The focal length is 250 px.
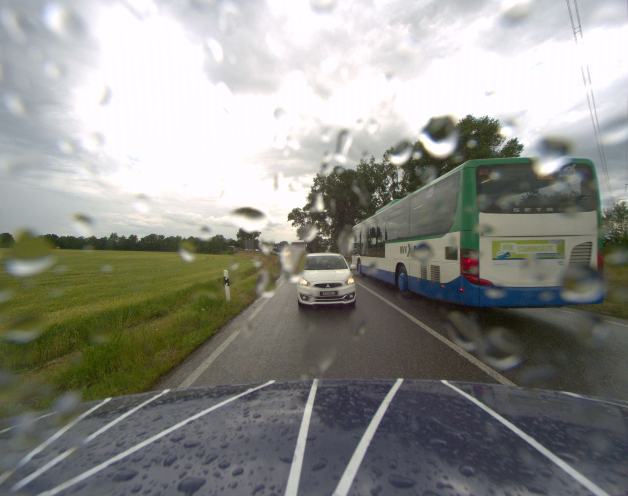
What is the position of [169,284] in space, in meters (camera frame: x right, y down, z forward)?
(-9.38, 2.38, 16.28)

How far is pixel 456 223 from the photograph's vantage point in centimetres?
527

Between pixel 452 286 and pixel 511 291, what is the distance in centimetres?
140

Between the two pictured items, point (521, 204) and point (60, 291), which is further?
point (60, 291)

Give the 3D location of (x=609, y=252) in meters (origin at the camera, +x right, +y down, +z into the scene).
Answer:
(3.68, 0.06, 3.06)

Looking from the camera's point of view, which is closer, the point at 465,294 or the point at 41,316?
the point at 465,294

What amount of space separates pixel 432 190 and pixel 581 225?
2.85 metres

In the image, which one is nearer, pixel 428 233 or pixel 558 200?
pixel 558 200

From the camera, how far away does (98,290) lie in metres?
13.7

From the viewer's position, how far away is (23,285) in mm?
15456

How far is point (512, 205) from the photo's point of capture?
10.9ft

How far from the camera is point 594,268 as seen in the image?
3032 millimetres

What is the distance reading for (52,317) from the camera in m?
7.98

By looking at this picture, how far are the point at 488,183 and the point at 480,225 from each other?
1.85 meters

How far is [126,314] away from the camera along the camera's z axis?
8416 mm

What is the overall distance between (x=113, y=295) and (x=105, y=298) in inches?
33.6

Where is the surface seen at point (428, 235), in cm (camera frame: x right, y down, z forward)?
(276, -30, 597)

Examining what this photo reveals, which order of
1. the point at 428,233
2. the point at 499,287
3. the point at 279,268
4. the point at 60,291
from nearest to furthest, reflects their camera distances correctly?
the point at 499,287 → the point at 428,233 → the point at 60,291 → the point at 279,268

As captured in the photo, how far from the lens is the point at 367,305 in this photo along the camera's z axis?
24.7 feet

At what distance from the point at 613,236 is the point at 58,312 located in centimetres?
1426

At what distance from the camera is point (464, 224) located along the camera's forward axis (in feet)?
15.3

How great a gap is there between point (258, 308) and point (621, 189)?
7.50 meters

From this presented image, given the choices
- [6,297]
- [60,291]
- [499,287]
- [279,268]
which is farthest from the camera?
[279,268]
